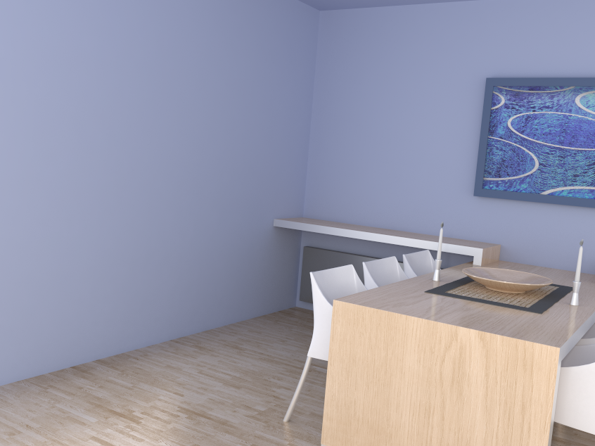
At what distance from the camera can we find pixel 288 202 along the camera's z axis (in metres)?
5.52

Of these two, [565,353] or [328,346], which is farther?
[328,346]

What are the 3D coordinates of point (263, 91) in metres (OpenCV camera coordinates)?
(-0.27, -1.06, 5.03)

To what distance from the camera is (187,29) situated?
14.0 feet

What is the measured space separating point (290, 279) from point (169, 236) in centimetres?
164

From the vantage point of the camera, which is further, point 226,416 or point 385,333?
point 226,416

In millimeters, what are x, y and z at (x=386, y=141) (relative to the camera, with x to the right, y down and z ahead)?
(754, -693, 5264)

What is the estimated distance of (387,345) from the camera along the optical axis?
8.99 ft

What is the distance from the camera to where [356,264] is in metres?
5.37

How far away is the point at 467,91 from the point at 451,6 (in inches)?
27.3

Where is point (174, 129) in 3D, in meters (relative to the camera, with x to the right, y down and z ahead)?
(-0.84, -0.63, 4.27)

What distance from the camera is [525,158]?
457 centimetres

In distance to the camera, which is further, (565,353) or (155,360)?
(155,360)

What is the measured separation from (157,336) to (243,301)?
949mm

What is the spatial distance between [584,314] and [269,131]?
2.97m

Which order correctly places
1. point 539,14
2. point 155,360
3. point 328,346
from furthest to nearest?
point 539,14, point 155,360, point 328,346

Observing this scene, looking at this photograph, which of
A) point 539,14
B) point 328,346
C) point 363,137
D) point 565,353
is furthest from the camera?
point 363,137

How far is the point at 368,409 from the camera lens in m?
2.81

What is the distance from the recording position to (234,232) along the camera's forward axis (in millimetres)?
4948

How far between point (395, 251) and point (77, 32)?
9.79 ft

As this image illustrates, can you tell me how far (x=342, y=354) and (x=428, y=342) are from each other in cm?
43

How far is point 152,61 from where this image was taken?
4044 mm

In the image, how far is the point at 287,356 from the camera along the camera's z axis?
432cm
